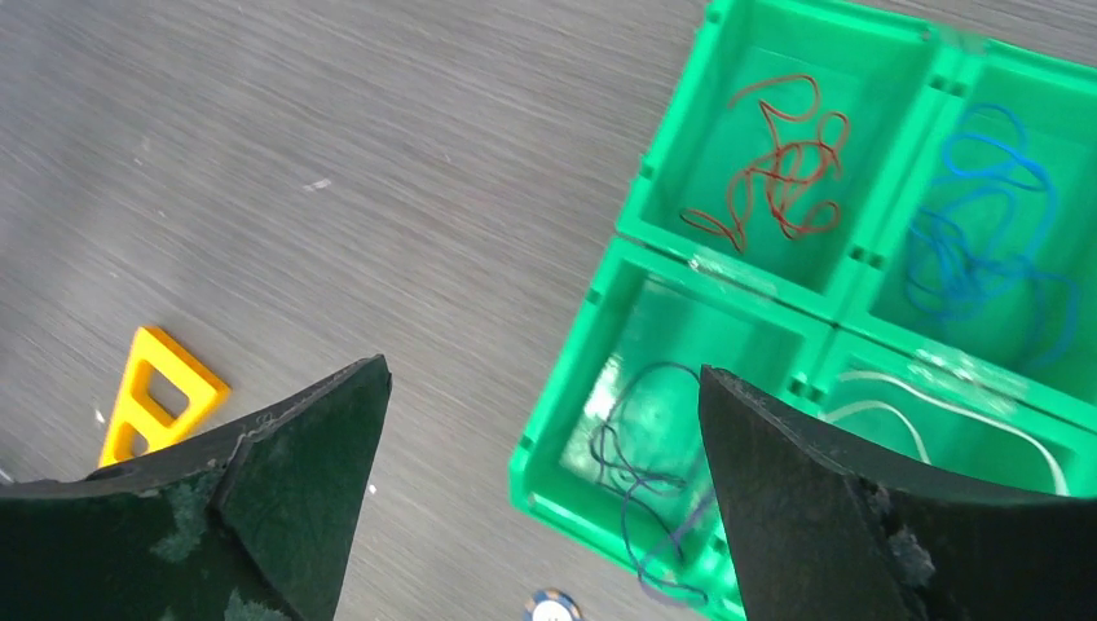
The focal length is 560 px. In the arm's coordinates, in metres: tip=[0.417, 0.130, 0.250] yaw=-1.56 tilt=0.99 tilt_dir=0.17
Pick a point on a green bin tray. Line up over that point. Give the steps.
Green bin tray: pixel (873, 54)
Going straight down, the gripper lands at: (629, 368)
Error right in the picture ≈ 0.146 m
Error up in the picture ≈ 0.180 m
Picture right, in the arm's axes = (cos(yaw), sin(yaw)) = (cos(-1.56), sin(-1.56)) = (0.011, -1.000)
Picture up, in the arm's axes = (-sin(yaw), cos(yaw)) = (1.000, 0.011)
Move = error right · picture right + error up · picture up = 0.146 · (0.011, -1.000) + 0.180 · (1.000, 0.011) = (0.182, -0.144) m
Goal = tip + move = (0.417, 0.130) + (0.182, -0.144) = (0.599, -0.014) m
Distance to move = √(0.182² + (-0.144)²) = 0.232 m
Lined up to begin with (within 0.02 m)? 0.232 ≥ 0.02, so no
